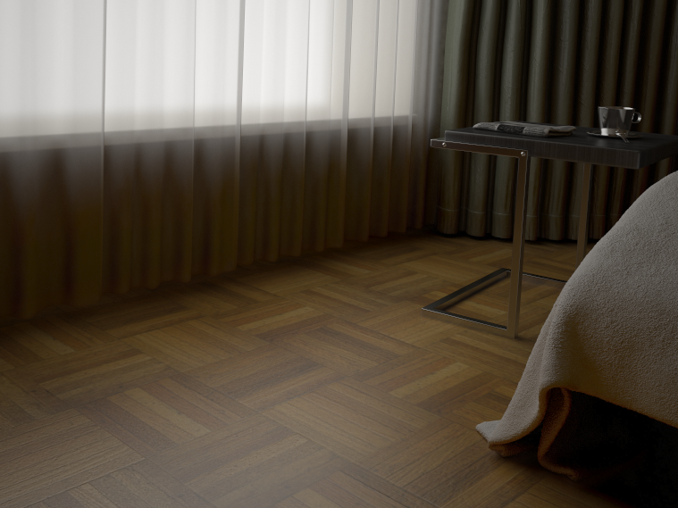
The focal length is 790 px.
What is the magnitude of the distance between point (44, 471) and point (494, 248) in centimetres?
196

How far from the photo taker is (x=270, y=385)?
5.77 feet

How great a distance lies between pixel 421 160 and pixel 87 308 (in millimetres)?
1389

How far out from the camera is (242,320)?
2.14 meters

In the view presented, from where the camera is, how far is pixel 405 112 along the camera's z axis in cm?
290

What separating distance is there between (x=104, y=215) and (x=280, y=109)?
0.64 metres

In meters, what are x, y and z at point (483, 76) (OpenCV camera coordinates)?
(0.55, -0.68, 2.95)

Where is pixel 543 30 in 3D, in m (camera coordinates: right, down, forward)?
(0.77, -0.83, 2.86)

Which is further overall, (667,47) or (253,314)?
(667,47)

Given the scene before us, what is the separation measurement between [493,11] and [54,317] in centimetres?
186

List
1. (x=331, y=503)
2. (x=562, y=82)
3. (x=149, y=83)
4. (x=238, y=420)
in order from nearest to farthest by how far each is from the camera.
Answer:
(x=331, y=503) → (x=238, y=420) → (x=149, y=83) → (x=562, y=82)

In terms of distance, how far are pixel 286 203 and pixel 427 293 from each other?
549 millimetres

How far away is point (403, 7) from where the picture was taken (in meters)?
2.80

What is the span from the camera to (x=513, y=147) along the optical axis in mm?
1994

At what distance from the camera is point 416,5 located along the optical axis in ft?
9.16

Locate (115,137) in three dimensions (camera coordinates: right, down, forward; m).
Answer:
(-0.59, -0.31, 2.09)

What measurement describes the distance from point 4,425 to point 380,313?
40.1 inches

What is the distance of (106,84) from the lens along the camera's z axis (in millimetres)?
2052

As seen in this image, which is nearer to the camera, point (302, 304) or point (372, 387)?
point (372, 387)

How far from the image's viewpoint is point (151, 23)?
2061 millimetres

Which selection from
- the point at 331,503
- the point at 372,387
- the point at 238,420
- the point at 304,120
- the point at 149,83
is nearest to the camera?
the point at 331,503

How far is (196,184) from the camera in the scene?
232 cm

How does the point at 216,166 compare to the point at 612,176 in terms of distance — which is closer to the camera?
the point at 216,166
